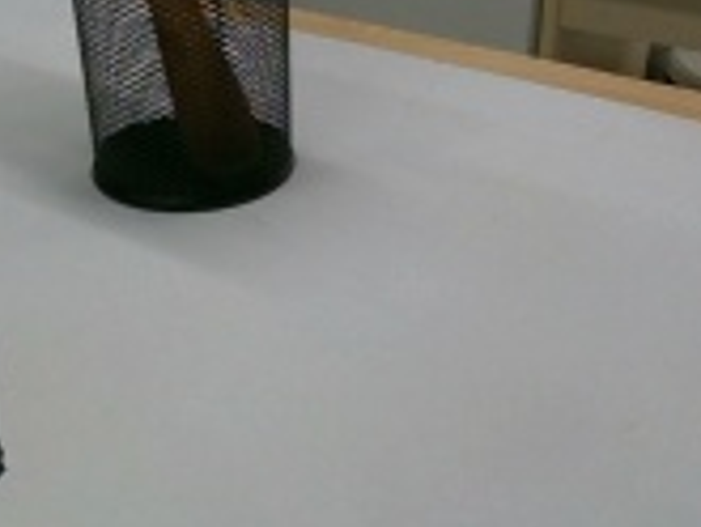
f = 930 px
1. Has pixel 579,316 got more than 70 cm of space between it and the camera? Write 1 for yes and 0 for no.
0
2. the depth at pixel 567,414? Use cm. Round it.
Roughly 25 cm
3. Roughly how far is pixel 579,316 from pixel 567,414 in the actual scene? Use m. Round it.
Roughly 0.05 m
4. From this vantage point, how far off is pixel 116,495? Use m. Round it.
Roughly 0.22 m
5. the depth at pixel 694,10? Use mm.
Roughly 1426 mm
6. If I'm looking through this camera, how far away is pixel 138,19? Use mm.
Roughly 312 mm
